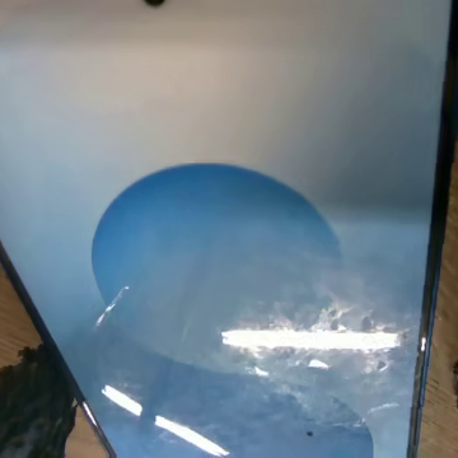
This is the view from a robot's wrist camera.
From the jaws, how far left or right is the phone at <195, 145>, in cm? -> left by 1.2 centimeters
